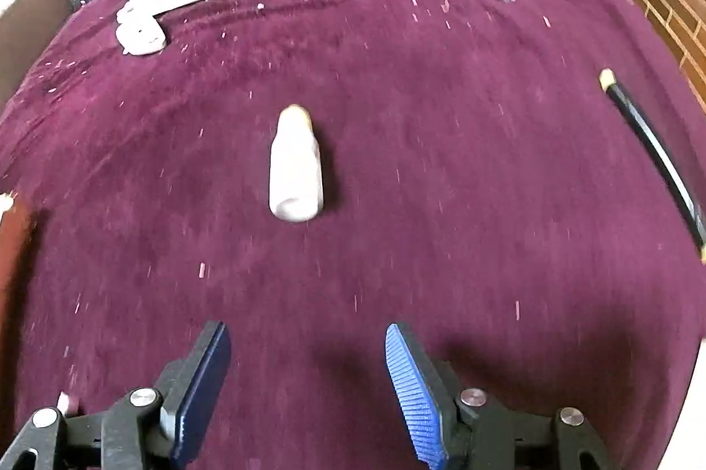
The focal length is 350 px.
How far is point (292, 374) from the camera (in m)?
0.16
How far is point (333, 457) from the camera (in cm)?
14.3
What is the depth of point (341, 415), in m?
0.15
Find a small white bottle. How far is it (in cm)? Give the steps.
Position in the image: (296, 189)
Edges: (270, 164), (319, 162)
Apparent size = √((319 − 270)² + (164 − 162)²) = 49 px
Physical size ≈ 2.6 cm
Distance from the camera = focal length × physical size / apparent size = 350 × 2.6 / 49 = 18.6 cm
